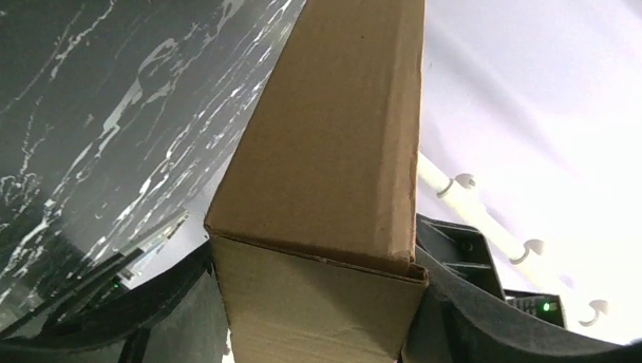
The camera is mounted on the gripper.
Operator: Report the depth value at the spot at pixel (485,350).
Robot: 6.6 cm
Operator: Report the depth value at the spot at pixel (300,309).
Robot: 11.9 cm
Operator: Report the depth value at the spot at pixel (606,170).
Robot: 76.5 cm
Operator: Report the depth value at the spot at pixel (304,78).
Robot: 13.6 cm
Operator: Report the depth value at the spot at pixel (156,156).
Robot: 30.5 cm
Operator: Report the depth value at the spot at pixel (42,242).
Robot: 22.4 cm
